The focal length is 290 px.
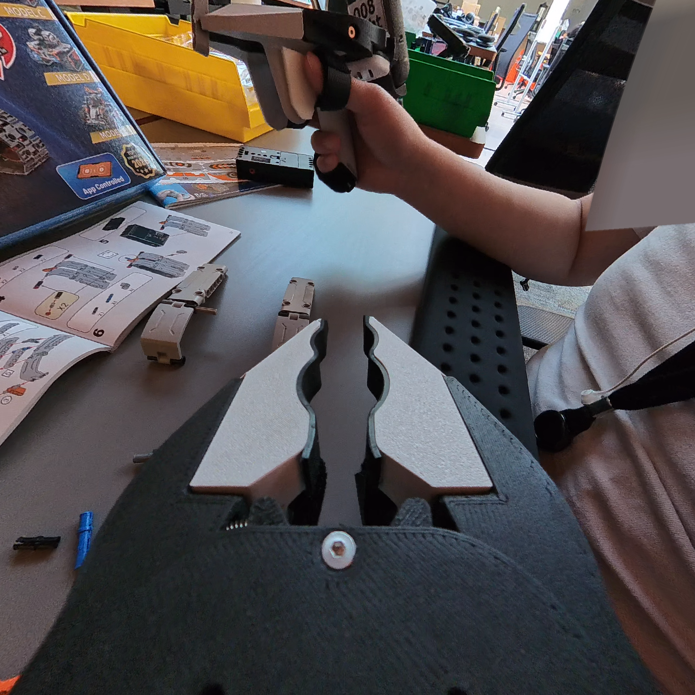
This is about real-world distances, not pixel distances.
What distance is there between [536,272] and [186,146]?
20.80 inches

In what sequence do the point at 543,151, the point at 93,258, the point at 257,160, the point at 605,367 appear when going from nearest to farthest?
the point at 605,367, the point at 93,258, the point at 257,160, the point at 543,151

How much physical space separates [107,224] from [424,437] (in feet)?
1.229

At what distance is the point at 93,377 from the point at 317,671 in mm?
231

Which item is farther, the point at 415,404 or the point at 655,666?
the point at 655,666

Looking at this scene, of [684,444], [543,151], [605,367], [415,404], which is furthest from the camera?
[543,151]

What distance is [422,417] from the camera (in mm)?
80

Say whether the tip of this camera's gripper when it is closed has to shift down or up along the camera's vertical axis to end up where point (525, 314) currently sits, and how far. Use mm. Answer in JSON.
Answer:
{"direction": "up", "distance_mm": 40}

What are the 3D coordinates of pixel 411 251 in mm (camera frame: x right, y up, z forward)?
(81, 122, 369)

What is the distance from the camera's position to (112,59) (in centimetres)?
45.7

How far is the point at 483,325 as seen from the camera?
0.267 meters

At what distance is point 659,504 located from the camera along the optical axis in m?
0.165

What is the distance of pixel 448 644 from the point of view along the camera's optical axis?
0.040 metres

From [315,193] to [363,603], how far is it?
0.463m

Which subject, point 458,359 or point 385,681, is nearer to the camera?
point 385,681

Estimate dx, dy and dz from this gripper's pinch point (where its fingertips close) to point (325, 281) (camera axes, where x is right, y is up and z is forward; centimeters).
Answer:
(-2.2, 5.4, 14.9)

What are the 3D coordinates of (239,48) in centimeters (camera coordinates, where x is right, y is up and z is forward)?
(-7.6, 21.1, 20.6)

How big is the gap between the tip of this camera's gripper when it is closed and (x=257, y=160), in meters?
0.362

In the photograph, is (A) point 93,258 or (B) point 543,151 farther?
(B) point 543,151

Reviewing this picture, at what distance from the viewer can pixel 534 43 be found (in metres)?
4.314

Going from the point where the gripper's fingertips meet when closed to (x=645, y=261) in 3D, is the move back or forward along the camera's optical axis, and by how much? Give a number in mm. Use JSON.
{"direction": "forward", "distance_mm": 68}

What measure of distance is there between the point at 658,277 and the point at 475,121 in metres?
0.659

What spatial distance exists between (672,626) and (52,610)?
312 mm

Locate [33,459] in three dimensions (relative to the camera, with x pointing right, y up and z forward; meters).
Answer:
(-0.174, -0.062, 0.161)

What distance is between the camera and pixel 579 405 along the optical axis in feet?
0.735

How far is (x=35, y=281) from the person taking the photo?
0.742 feet

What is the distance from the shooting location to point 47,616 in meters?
0.126
